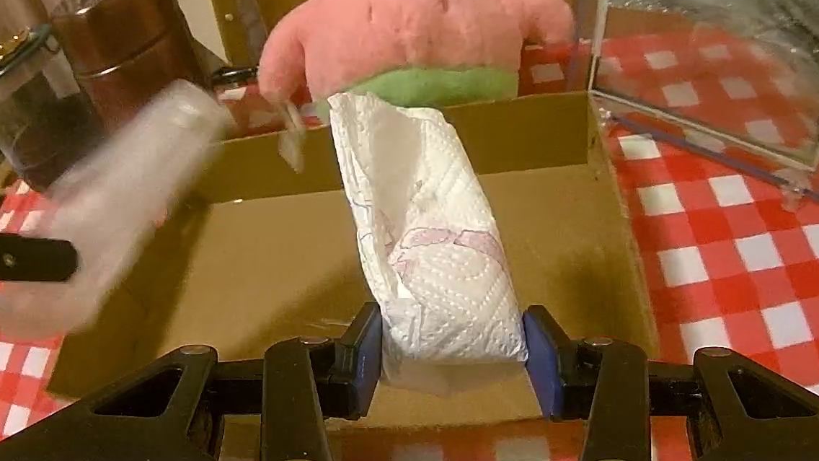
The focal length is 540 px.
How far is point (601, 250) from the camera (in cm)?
32.5
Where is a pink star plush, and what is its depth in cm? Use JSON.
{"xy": [401, 26], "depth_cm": 33.9}
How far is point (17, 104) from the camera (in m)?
0.392
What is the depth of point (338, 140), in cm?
18.8
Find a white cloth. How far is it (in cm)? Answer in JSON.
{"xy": [433, 260], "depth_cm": 15.6}
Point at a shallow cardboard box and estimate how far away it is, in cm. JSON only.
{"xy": [257, 263], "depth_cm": 36.5}
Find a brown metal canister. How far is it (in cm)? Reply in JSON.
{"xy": [121, 29], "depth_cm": 34.6}
